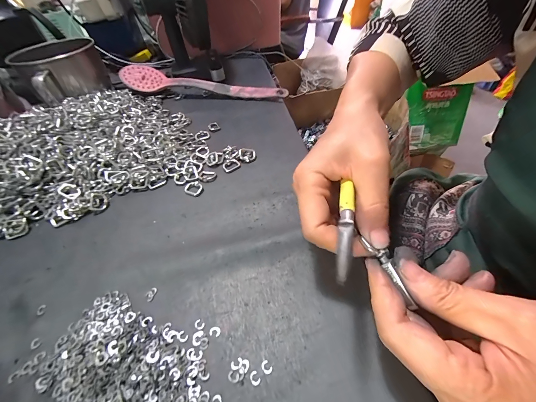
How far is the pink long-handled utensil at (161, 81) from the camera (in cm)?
46.4
